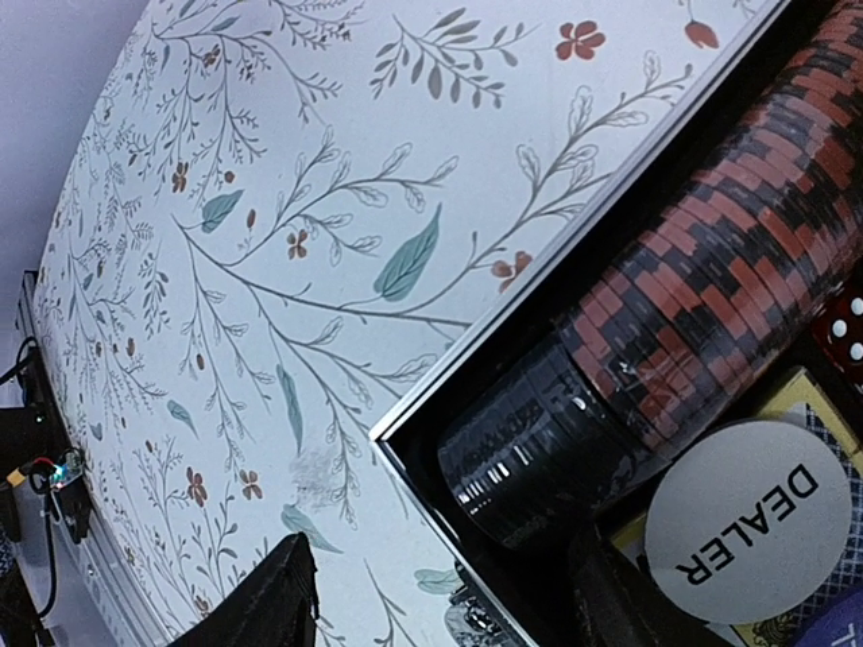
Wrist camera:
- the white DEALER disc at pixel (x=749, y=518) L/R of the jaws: Right.
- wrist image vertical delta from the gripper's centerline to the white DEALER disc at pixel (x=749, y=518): 0.8 in up.
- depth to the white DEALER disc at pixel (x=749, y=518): 2.8 in.
